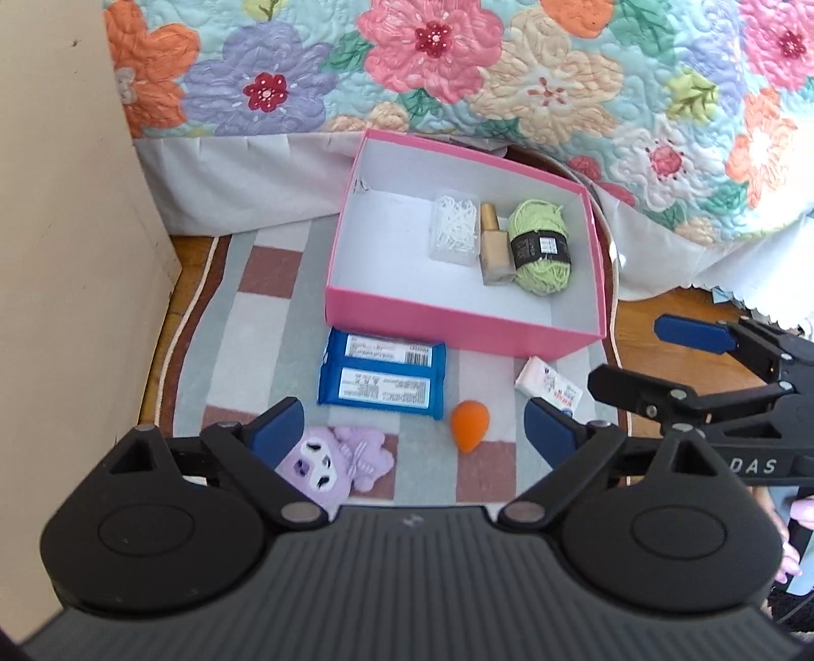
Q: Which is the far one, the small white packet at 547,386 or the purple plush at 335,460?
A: The small white packet
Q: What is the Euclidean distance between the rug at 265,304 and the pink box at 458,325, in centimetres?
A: 21.3 cm
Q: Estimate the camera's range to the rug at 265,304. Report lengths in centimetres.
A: 40.5 cm
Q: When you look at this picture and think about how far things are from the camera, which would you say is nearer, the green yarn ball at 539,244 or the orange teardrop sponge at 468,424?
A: The orange teardrop sponge
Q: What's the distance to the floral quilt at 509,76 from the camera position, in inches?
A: 12.6 in
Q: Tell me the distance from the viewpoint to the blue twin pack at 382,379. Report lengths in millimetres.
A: 375 mm
